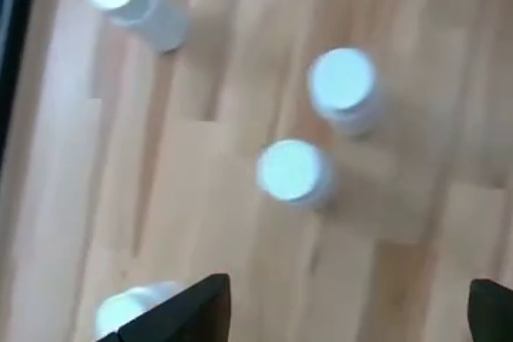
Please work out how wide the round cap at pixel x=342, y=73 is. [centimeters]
3.8
